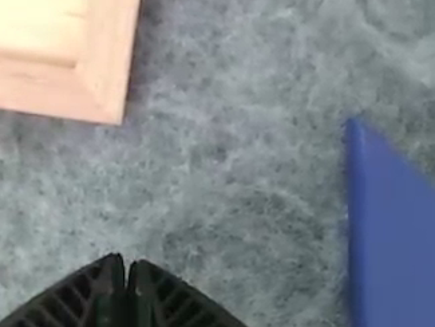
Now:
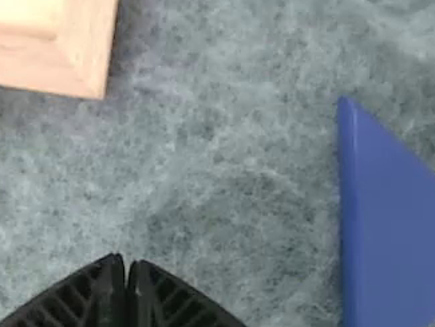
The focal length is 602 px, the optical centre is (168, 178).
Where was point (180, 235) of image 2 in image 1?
[193, 253]
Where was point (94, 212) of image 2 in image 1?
[110, 232]
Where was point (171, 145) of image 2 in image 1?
[185, 166]
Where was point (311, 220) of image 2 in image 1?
[320, 238]
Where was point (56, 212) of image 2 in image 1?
[74, 232]
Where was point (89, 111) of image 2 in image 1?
[105, 135]
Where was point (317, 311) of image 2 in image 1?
[327, 326]
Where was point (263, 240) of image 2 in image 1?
[274, 257]
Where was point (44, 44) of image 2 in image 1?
[65, 72]
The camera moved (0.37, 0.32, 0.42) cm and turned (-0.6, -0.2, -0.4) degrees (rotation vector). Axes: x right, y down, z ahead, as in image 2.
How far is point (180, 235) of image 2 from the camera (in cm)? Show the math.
In image 1: (193, 253)
Lens distortion: small
With the camera's turn undone = (193, 253) rotated by (0.6, 0.2, 0.4) degrees = (195, 247)
Disparity in x = 195 - 180 = 15 px
Pixels from centre = 195 - 168 = 27 px
Depth = (focal length * move right - pixels from centre * move ahead) / disparity = (602 * 0.37 - 27 * 0.42) / 15 = (222.74 - 11.34) / 15 = 211.4 / 15 = 14.1 cm
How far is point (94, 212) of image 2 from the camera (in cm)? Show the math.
In image 1: (110, 232)
Lens distortion: small
With the camera's turn undone = (110, 232) rotated by (0.6, 0.2, 0.4) degrees = (112, 225)
Disparity in x = 112 - 94 = 18 px
Pixels from centre = 112 - 168 = -56 px
Depth = (focal length * move right - pixels from centre * move ahead) / disparity = (602 * 0.37 - (-56) * 0.42) / 18 = (222.74 - (-23.52)) / 18 = 246.26 / 18 = 13.7 cm
